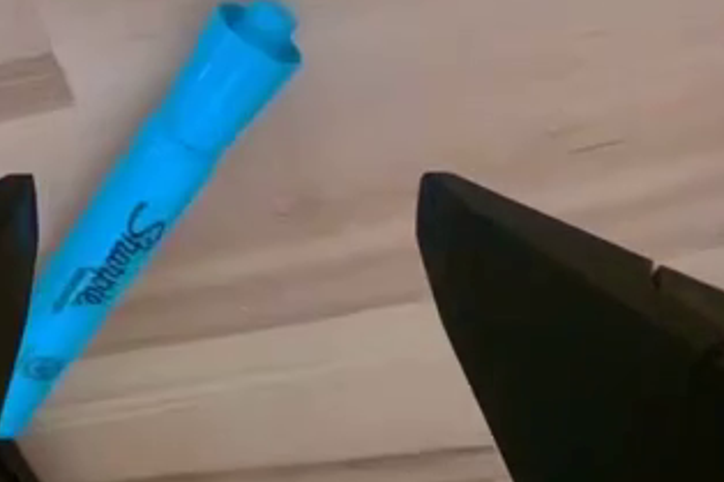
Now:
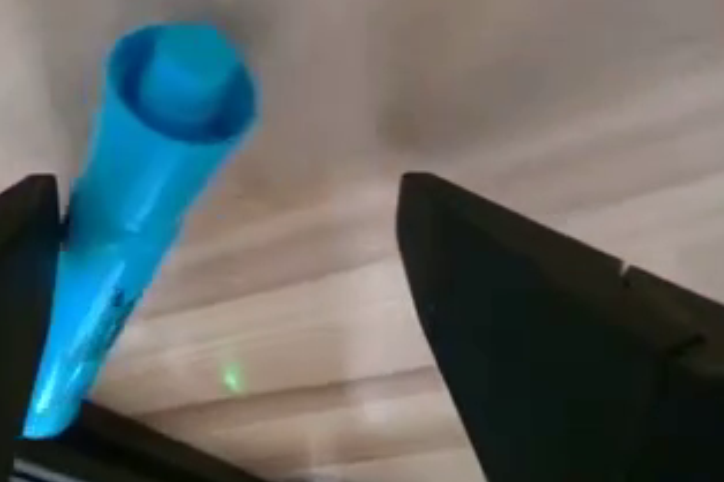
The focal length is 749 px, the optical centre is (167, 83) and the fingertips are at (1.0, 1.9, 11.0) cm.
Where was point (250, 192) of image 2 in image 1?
[293, 212]
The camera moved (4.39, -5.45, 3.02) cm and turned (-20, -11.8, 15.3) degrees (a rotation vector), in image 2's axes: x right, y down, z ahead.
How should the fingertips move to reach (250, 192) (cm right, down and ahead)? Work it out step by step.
In image 1: (293, 212)
Lens distortion: small
Without the rotation = (293, 212) rotated by (20, 11.8, -15.3) degrees = (458, -113)
Parallax in y = -113 - 192 = -305 px
Pixels from centre = -113 - 83 = -196 px
Depth = (focal length * move down - pixels from centre * move ahead) / parallax = (749 * (-5.45) - (-196) * 3.02) / (-305) = (-4082.05 - (-591.92)) / (-305) = -3490.13 / (-305) = 11.4 cm
Right of the camera = (x - centre x) * depth / focal length = (250 - 167) * 11.4 / 749 = 1.3 cm
Down from the camera = (y - centre y) * depth / focal length = (192 - 83) * 11.4 / 749 = 1.7 cm
From the fingertips = (right, down, depth) - fingertips = (1.3, 1.7, 11.4) - (1.0, 1.9, 11.0) = (0.3, -0.2, 0.4) cm
Between the fingers? maybe
